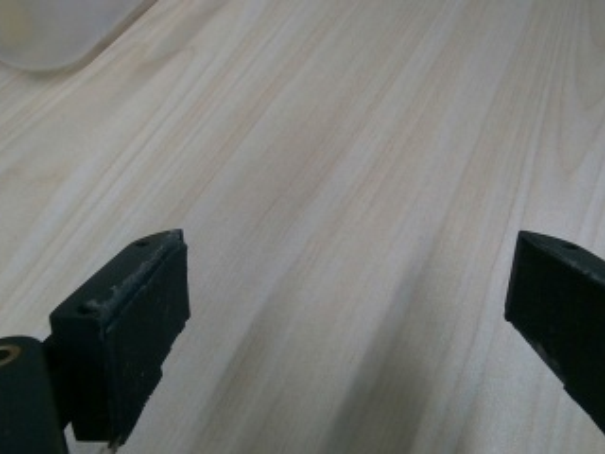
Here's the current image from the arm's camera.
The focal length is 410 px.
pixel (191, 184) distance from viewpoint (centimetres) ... 15.2
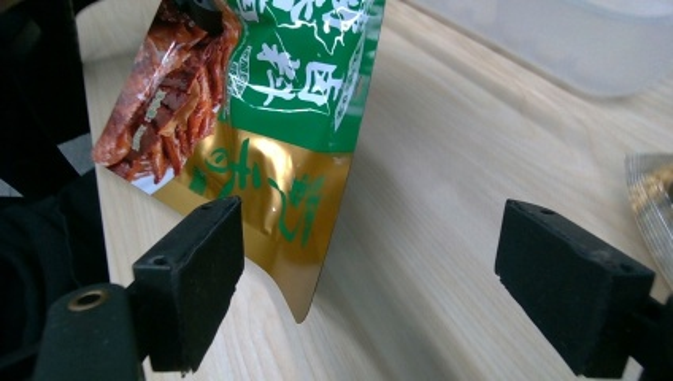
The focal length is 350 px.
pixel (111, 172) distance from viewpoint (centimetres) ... 24.6
